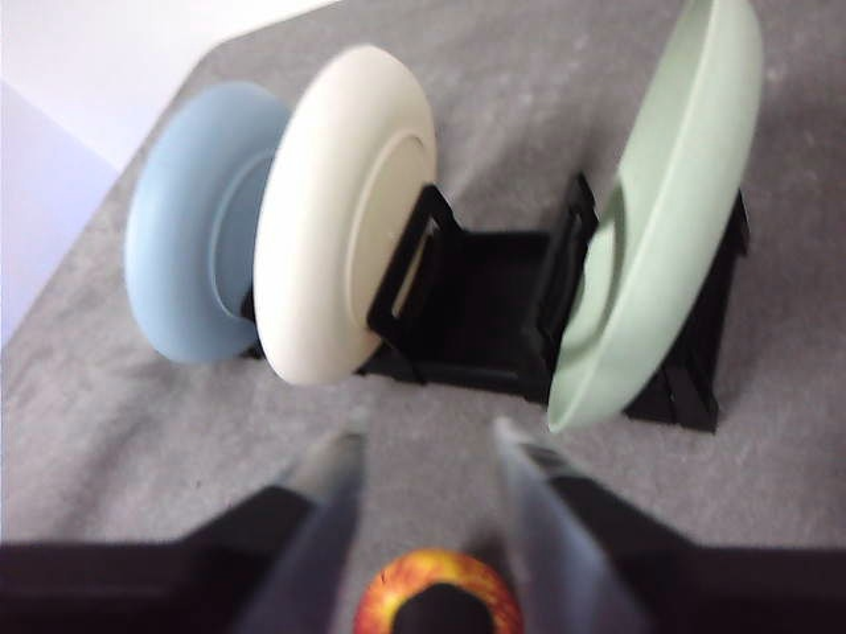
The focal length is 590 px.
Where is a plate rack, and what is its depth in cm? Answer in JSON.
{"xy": [488, 311], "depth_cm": 39.5}
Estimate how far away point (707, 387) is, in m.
0.274
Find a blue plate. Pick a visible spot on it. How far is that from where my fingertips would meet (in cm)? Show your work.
Where the fingertips would meet: at (433, 429), depth ~ 13.4 cm
Blue plate: at (185, 263), depth ~ 36.3 cm
Forward = object depth - fingertip depth = 36.3 - 13.4 = 22.9 cm
Right of the fingertips ~ -15.0 cm
Down from the fingertips ~ -5.7 cm
Straight-line distance = sqrt(forward**2 + right**2 + down**2) = sqrt(22.9**2 + (-15.0)**2 + (-5.7)**2) = 28.0 cm
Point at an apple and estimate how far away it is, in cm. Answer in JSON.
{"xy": [434, 567], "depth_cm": 26.3}
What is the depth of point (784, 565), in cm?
5.7
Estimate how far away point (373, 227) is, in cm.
31.5
